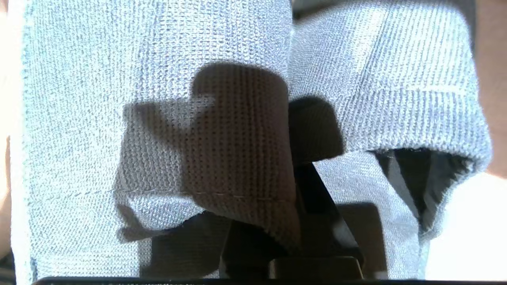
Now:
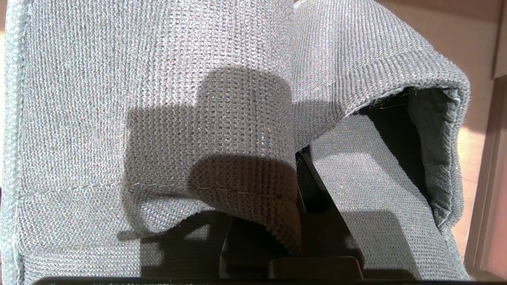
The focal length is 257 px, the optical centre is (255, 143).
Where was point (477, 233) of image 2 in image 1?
out of view
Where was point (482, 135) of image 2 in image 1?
out of view
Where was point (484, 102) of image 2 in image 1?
out of view
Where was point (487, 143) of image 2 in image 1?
out of view
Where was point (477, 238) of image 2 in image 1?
out of view
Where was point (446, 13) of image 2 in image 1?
out of view
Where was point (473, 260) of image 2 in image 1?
out of view
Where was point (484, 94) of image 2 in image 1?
out of view
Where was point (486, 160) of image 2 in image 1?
out of view
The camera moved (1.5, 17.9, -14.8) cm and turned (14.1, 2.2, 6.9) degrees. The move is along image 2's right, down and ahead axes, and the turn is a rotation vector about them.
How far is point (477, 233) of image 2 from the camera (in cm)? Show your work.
In image 1: out of view, so can't triangulate
Depth by eye ≈ 57.3 cm
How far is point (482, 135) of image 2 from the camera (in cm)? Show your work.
In image 1: out of view, so can't triangulate
Depth by eye ≈ 59.6 cm
